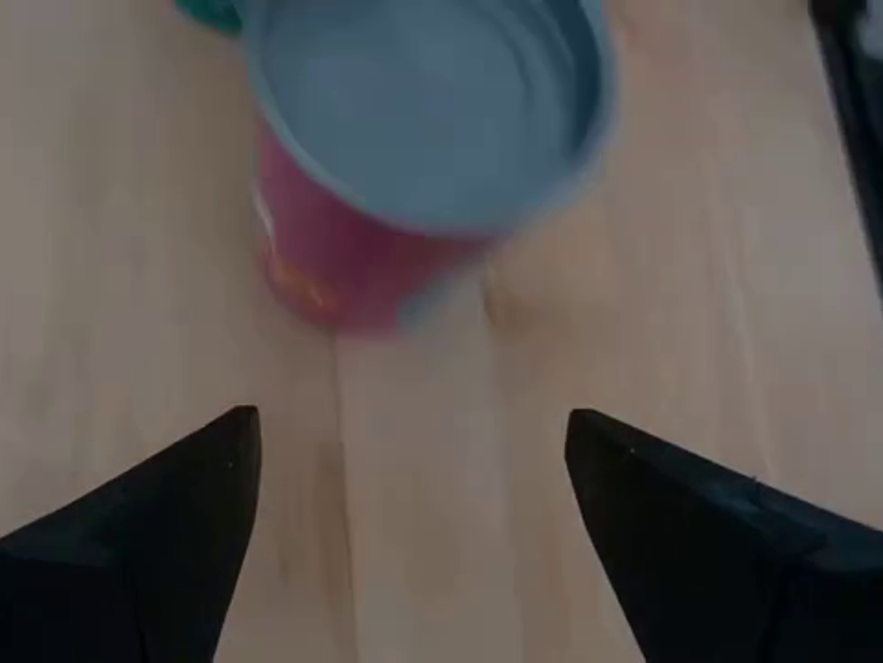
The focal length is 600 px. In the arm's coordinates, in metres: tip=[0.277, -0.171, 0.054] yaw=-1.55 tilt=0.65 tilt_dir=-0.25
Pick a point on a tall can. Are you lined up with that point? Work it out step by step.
Tall can: at (412, 164)
Where the gripper would land, going straight down: (357, 465)
Offset right in the picture ~ -0.004 m
Offset up in the picture ~ 0.049 m
Picture right, in the arm's axes = (cos(yaw), sin(yaw)) = (cos(-1.55), sin(-1.55)) = (0.021, -1.000)
Picture up, in the arm's axes = (-sin(yaw), cos(yaw)) = (1.000, 0.021)
Move = offset right * picture right + offset up * picture up = -0.004 * (0.021, -1.000) + 0.049 * (1.000, 0.021) = (0.049, 0.005) m
New position = tip + move = (0.277, -0.171) + (0.049, 0.005) = (0.326, -0.166) m
Distance to move = sqrt(0.049**2 + 0.005**2) = 0.049 m
Lined up (within 0.02 m)? 0.049 >= 0.02, so no
